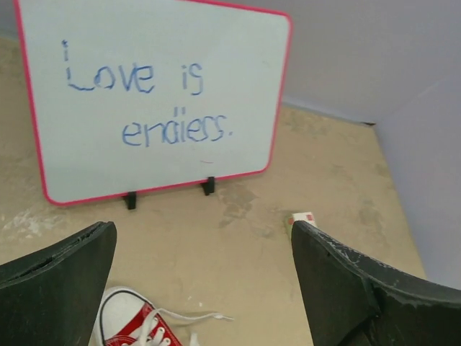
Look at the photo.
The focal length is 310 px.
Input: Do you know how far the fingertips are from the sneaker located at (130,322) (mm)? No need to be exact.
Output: approximately 334 millimetres
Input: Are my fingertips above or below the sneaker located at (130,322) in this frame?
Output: above
